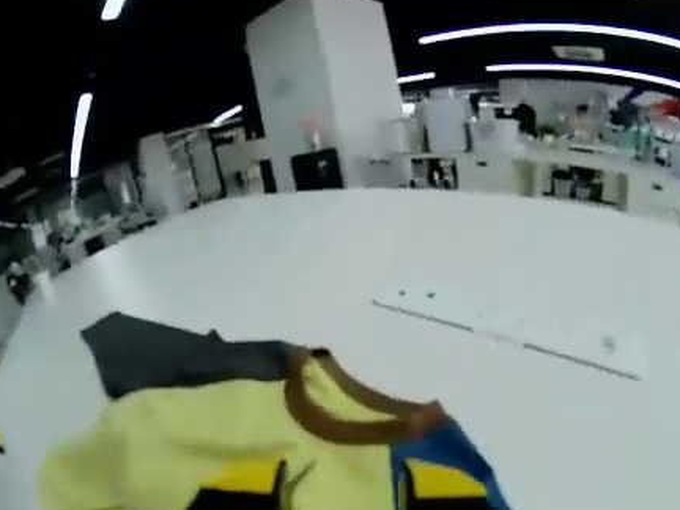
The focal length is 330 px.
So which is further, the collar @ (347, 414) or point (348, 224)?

I think point (348, 224).

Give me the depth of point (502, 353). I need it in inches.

Its depth is about 9.6 inches.

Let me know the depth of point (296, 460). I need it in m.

About 0.179 metres from the camera.

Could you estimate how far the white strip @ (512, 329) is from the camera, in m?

That's 0.271 metres.

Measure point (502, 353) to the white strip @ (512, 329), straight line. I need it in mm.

Around 37 millimetres, point to point.

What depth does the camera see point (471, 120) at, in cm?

Roughly 205.5 centimetres from the viewpoint.

